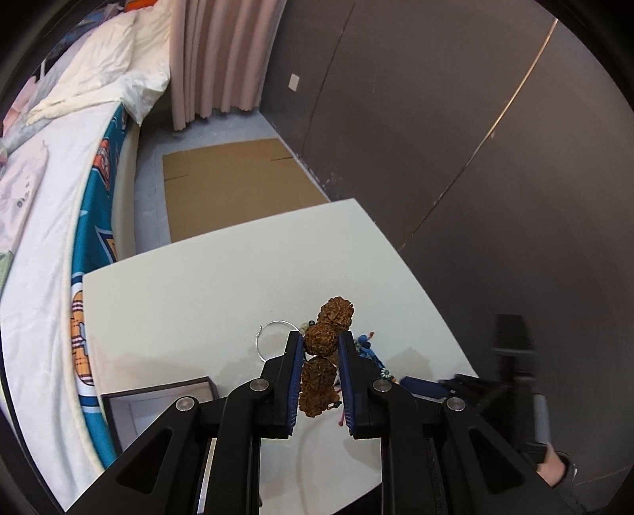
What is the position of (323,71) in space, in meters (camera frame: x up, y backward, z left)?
(0.908, -0.804, -0.024)

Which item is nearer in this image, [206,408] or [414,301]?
[206,408]

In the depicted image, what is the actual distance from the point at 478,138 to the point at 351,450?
0.691m

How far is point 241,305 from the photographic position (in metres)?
0.262

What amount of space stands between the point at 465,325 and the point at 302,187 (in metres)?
0.888

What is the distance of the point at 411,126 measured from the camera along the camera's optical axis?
0.606m

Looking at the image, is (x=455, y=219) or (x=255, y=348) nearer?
(x=255, y=348)

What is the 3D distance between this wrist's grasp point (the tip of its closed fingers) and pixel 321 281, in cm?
17.8

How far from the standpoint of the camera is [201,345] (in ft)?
0.739

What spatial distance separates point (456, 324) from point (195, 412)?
2.594ft

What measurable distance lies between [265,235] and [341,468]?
29.6 centimetres

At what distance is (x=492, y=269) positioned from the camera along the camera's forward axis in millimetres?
535

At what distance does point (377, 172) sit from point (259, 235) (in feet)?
2.087

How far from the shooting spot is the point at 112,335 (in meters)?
0.192

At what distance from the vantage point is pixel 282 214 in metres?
0.346

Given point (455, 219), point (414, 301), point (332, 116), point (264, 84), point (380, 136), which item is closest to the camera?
point (414, 301)

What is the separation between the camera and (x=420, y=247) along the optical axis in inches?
29.06

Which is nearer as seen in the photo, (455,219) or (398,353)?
(398,353)

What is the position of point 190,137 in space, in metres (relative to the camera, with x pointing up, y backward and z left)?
(0.795, -1.103, 0.740)

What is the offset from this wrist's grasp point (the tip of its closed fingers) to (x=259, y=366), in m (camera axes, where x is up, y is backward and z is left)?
(-0.058, -0.103, 0.060)

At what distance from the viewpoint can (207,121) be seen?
48.46 inches

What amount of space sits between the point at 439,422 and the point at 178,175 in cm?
122.8

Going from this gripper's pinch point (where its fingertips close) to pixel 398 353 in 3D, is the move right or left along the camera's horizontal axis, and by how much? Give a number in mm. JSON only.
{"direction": "right", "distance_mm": 99}

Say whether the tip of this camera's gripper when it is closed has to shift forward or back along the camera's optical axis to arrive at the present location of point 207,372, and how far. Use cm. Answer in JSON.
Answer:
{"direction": "forward", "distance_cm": 8.3}

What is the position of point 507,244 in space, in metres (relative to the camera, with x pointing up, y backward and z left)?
(0.079, -0.480, -0.477)

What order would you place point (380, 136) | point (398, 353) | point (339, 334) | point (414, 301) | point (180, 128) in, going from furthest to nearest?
point (180, 128)
point (380, 136)
point (414, 301)
point (398, 353)
point (339, 334)

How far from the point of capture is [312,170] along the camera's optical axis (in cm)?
113.0
